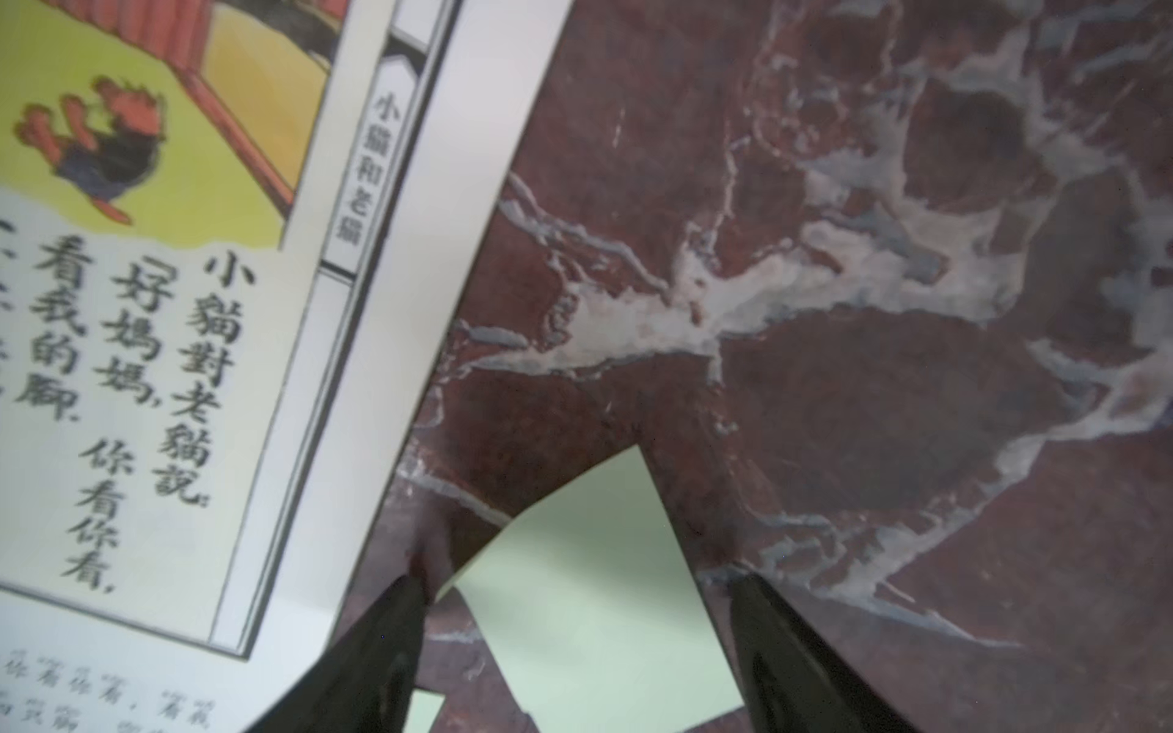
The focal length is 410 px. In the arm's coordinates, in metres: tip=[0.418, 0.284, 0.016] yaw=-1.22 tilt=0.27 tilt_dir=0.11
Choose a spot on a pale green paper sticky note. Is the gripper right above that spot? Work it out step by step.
Pale green paper sticky note: pixel (580, 594)
Where the gripper would land: (578, 586)
Gap right in the image ≈ 0.000 m
Gap up in the image ≈ -0.002 m
Image right, in the arm's axes = (cos(yaw), sin(yaw)) = (cos(-1.22), sin(-1.22)) = (0.344, -0.939)
Image up, in the arm's axes = (-sin(yaw), cos(yaw)) = (0.939, 0.344)
Move = gap right · image right + gap up · image up = 0.000 · (0.344, -0.939) + (-0.002) · (0.939, 0.344) = (-0.002, -0.001) m
Target = tip + move = (0.418, 0.284) + (-0.002, -0.001) = (0.416, 0.283) m
Length of the move = √((-0.002)² + (-0.001)²) = 0.002 m
Lined up (within 0.02 m)? 0.002 < 0.02, so yes
